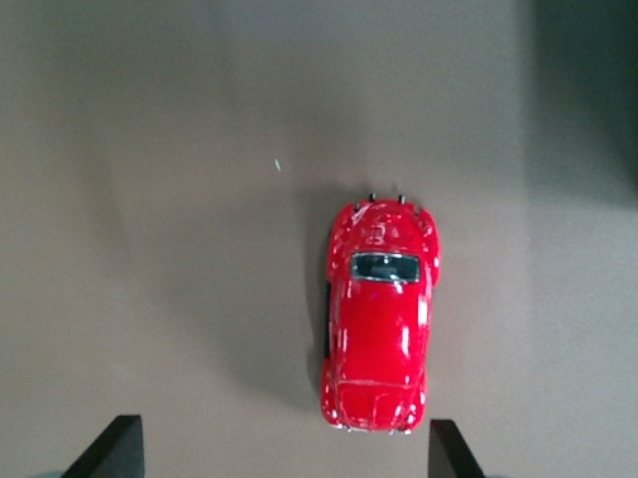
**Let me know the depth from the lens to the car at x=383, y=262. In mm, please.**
185

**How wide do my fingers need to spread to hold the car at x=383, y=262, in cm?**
4.1

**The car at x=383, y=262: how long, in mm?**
101

